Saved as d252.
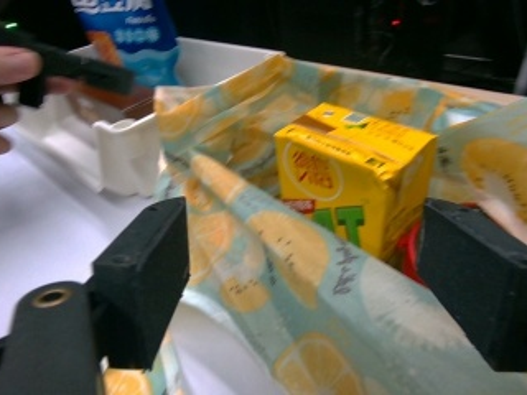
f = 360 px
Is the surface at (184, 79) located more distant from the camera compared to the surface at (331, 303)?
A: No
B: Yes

B

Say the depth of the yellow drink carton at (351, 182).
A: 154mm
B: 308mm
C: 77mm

A

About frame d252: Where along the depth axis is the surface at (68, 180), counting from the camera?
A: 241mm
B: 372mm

B

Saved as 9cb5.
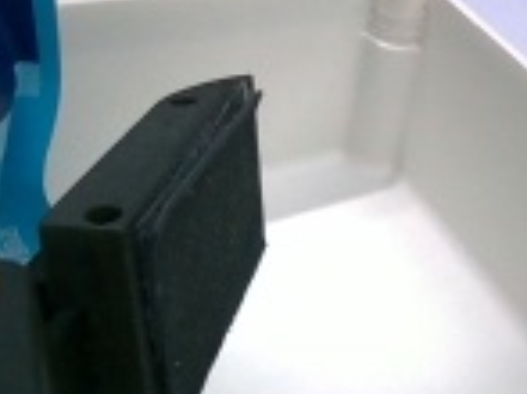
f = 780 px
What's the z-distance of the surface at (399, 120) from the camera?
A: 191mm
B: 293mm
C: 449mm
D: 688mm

B

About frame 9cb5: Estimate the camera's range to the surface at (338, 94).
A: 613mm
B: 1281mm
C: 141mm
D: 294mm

D

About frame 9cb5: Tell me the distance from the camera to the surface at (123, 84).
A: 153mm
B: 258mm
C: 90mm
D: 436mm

B

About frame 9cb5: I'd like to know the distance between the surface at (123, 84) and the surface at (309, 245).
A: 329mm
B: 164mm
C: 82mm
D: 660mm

C

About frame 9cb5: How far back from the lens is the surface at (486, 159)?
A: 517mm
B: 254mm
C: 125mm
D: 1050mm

B

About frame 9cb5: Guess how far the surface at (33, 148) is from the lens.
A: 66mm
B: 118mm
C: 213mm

C

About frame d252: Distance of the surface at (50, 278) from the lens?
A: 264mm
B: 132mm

A

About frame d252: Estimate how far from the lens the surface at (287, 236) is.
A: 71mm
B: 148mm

B

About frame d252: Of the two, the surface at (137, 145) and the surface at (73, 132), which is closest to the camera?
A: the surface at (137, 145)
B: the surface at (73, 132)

A

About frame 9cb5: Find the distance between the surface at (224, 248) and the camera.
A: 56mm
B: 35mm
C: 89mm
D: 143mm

C

